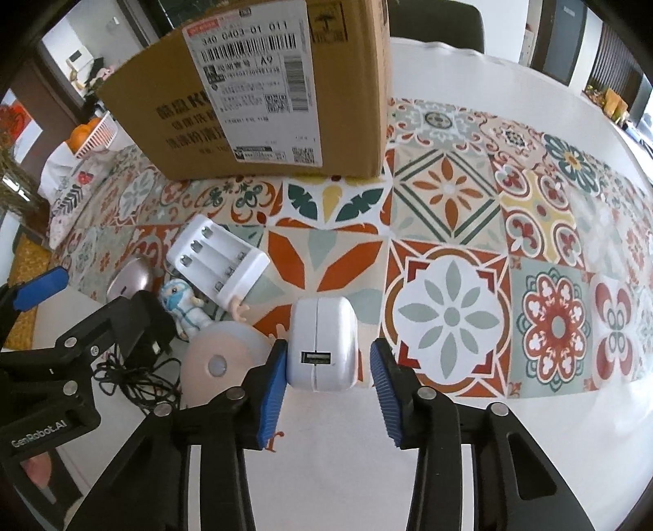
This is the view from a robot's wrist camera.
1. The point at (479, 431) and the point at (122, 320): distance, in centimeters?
23.5 cm
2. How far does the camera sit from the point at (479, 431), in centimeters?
6.1 cm
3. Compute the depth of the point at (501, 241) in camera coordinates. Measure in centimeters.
15.2 cm
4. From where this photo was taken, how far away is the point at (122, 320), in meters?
0.150 m
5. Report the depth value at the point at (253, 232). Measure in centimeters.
18.6 cm
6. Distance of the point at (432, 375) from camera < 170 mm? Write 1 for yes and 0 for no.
1
